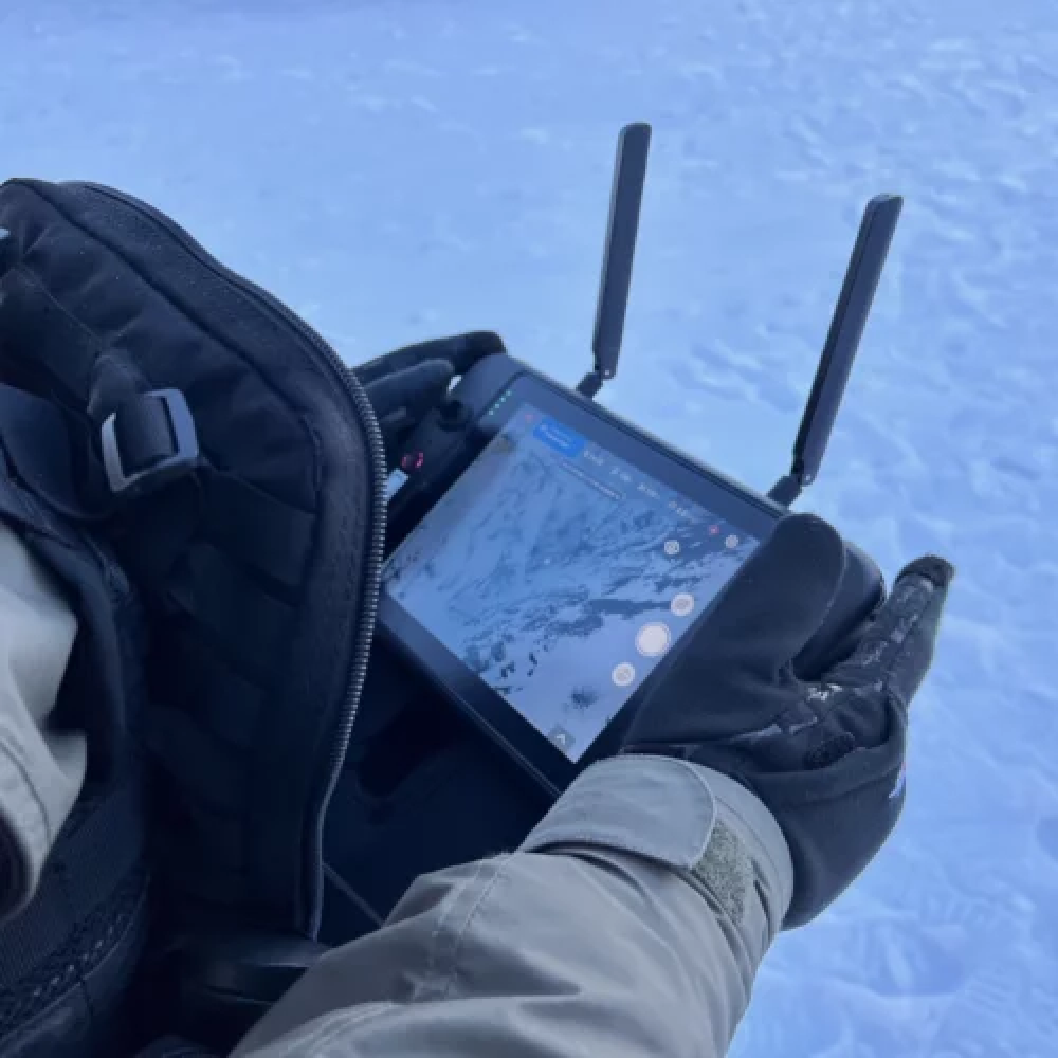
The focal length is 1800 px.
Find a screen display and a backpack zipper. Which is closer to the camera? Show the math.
Screen display: at (563, 574), depth ≈ 82.8 cm
Backpack zipper: at (379, 498), depth ≈ 67.9 cm
Depths: 67.9 < 82.8
Answer: backpack zipper
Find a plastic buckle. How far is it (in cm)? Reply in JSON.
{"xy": [155, 466], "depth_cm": 64.9}
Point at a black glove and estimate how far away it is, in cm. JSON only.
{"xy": [798, 718], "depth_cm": 72.0}
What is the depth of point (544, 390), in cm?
88.8
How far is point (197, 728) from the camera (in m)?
0.681
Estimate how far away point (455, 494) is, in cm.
87.4
